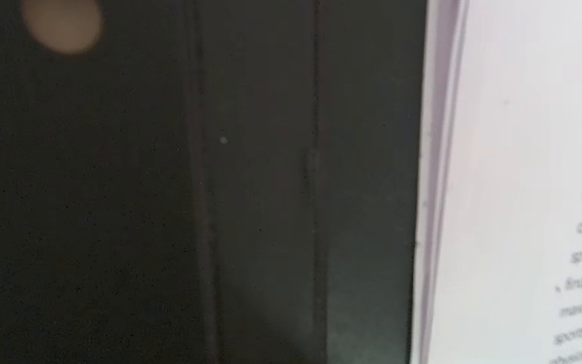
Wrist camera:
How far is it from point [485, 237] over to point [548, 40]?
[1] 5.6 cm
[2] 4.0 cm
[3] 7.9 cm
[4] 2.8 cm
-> 2
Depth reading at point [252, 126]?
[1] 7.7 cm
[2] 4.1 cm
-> 1
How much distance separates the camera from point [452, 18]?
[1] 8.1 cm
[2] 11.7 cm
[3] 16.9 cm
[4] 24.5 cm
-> 1
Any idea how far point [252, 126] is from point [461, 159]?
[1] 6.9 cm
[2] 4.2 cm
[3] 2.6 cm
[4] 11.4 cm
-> 2
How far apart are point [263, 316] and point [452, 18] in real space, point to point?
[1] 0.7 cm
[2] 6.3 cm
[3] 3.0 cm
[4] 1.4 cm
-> 2
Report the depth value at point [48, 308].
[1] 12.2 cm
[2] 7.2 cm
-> 2
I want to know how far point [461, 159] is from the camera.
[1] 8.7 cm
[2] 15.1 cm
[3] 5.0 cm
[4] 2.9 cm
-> 1
